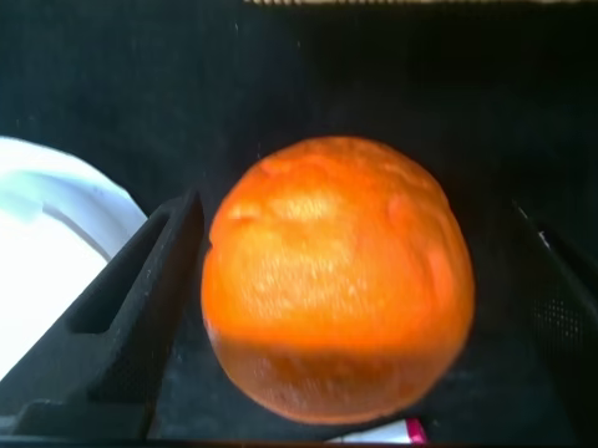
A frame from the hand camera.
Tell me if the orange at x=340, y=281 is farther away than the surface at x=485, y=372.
no
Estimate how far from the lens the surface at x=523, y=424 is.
Roughly 17.9 centimeters from the viewpoint.
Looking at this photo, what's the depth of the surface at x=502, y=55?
I'd say 11.8 centimeters.
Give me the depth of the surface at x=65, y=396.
It's 6.7 centimeters away.
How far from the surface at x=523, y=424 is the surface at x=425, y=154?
Best guess: 13.9 centimeters.
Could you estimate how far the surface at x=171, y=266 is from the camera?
The camera is 10.0 centimeters from the surface at x=171, y=266.
